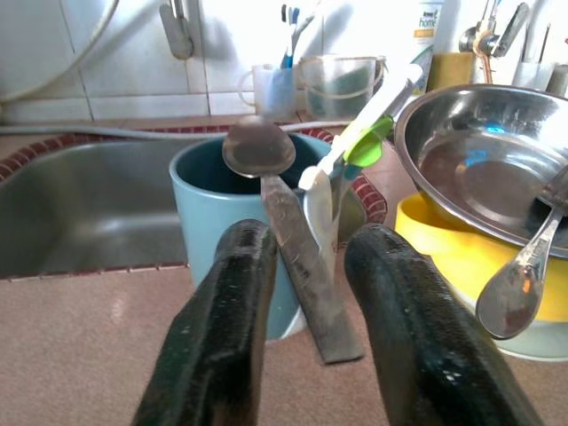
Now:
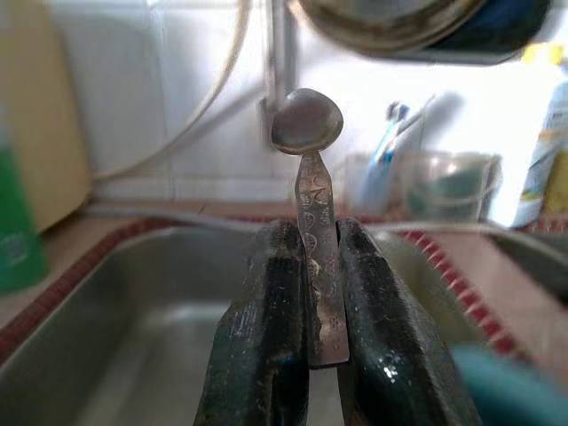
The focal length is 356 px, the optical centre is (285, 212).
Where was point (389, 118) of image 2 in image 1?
[283, 19]
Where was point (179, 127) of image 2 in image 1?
[86, 41]
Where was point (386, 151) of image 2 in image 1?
[286, 55]
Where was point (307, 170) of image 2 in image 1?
moved
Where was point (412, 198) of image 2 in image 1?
[312, 98]
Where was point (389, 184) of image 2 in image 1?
[293, 88]
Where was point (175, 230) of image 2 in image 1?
[96, 145]
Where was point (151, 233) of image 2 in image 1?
[69, 147]
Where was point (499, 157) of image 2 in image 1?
[387, 57]
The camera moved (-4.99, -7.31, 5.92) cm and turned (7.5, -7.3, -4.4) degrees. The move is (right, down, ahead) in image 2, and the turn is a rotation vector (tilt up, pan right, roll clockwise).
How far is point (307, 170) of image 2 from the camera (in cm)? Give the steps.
Same point in image 1: it moved, so can't triangulate
Depth by eye: about 11.4 cm
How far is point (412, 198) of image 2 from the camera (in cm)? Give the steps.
Same point in image 1: (312, 98)
Lens distortion: small
With the camera's turn undone = (312, 98) rotated by (-7.5, 7.3, 4.4) degrees = (364, 150)
Parallax in x = 364 - 412 = -48 px
Pixels from centre = 364 - 285 = 79 px
Depth = (focal length * move right - pixels from centre * move ahead) / parallax = (356 * (-4.99) - 79 * 5.92) / (-48) = (-1776.44 - 467.68) / (-48) = -2244.12 / (-48) = 46.8 cm
